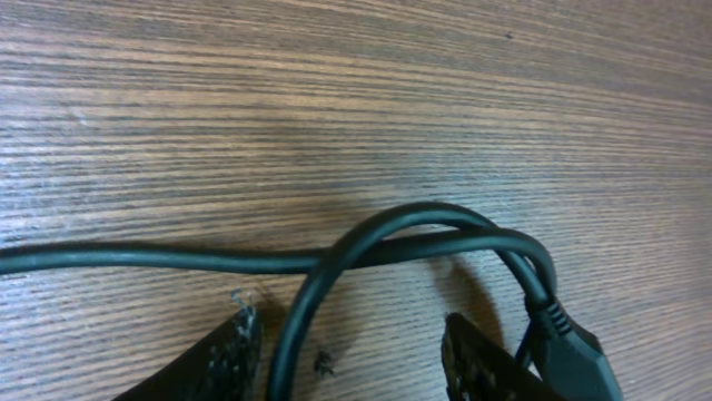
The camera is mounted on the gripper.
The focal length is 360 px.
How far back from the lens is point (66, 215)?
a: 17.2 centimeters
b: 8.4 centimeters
b
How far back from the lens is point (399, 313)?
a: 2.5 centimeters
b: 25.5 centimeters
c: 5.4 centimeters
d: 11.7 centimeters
d
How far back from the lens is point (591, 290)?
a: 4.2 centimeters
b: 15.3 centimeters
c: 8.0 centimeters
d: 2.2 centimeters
b
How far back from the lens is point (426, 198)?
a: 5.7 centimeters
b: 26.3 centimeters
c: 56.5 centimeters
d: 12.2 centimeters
d
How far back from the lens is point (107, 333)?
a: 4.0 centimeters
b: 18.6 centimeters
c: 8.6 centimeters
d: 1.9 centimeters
c
